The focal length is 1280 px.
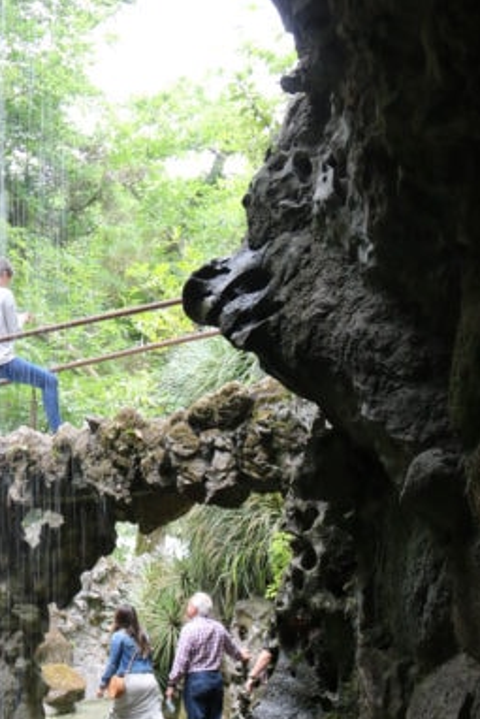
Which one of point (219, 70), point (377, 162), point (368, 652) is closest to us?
point (377, 162)

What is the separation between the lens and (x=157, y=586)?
44.4ft

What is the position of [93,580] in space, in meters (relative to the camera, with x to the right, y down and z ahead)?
(-1.96, 2.96, 16.89)

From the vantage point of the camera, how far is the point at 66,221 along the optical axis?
1865 cm

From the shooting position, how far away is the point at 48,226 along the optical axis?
712 inches

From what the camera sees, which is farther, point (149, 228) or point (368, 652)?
point (149, 228)

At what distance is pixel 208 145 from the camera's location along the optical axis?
56.3ft

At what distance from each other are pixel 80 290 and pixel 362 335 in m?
13.8

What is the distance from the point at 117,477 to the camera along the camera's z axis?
833cm

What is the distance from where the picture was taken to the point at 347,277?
11.0 feet

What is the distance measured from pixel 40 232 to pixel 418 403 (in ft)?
49.4

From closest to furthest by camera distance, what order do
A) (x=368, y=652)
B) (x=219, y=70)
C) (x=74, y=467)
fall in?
1. (x=368, y=652)
2. (x=74, y=467)
3. (x=219, y=70)

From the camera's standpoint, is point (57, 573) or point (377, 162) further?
point (57, 573)

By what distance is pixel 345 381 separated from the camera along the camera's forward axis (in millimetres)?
3265

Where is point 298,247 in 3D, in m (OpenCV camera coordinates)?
(0.16, -0.31, 3.59)

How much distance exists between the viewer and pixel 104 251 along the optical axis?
18.1 meters

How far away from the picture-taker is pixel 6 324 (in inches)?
349

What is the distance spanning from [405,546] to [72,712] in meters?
14.4

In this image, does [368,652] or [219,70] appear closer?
[368,652]

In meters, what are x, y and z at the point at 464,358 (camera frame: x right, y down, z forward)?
(0.47, 0.00, 2.73)

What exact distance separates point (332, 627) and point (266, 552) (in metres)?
7.70

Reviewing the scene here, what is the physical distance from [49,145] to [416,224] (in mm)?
14954

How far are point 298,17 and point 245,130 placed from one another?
1138cm
